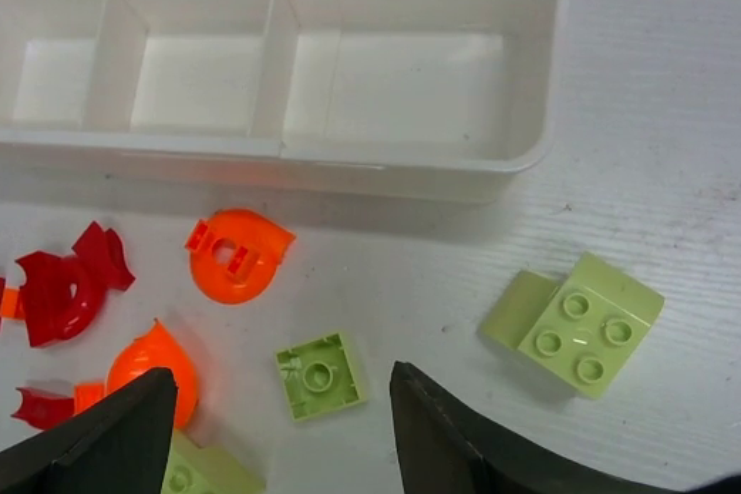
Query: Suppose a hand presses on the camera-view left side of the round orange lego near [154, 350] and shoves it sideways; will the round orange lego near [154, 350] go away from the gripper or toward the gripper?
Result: Toward the gripper
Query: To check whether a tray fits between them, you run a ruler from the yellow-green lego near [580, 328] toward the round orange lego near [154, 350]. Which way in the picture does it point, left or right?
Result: Left
